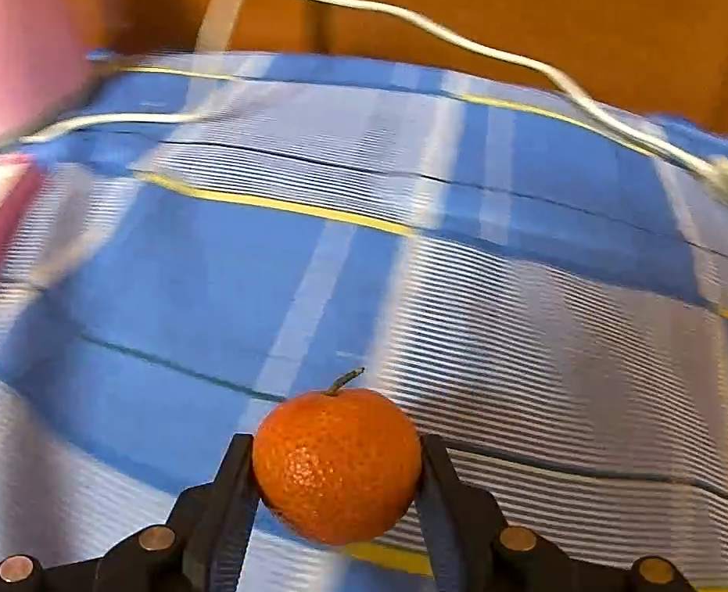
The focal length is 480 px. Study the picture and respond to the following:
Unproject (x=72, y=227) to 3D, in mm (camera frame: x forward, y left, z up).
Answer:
(229, 160, 39)

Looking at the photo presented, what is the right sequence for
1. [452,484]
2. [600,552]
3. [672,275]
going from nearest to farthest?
[452,484] → [600,552] → [672,275]

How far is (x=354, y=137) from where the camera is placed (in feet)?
0.961

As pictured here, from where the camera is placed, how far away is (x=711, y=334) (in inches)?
7.73

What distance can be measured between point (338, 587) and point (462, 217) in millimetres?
183

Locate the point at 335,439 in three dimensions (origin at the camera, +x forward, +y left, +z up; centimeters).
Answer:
(9.6, 0.6, -3.0)

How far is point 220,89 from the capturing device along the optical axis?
0.342m

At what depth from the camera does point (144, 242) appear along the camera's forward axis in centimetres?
22.5

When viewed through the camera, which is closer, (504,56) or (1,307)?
(1,307)

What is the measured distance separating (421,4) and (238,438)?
385mm

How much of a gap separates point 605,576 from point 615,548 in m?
0.087

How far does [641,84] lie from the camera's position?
346 mm

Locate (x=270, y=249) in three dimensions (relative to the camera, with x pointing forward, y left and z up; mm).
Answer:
(226, 44, 23)

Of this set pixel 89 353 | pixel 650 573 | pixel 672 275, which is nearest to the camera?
pixel 650 573

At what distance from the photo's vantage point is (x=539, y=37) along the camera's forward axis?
0.348 m

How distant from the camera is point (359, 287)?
213mm

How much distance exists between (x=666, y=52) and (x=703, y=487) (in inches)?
13.97

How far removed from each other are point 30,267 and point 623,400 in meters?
0.286

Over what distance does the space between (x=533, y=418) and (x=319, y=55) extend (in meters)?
0.343

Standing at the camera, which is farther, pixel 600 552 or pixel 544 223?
pixel 544 223

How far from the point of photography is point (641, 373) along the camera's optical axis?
18.3cm

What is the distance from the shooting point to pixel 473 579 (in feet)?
0.222

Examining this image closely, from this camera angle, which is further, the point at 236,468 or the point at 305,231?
the point at 305,231
